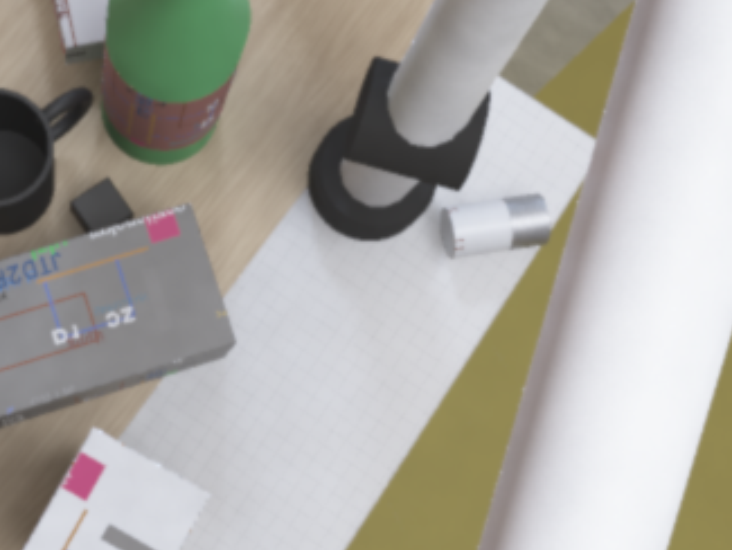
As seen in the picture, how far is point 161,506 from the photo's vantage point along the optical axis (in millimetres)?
785

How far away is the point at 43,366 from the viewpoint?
35.61 inches

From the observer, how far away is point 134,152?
3.270ft

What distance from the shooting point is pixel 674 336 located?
1.348ft
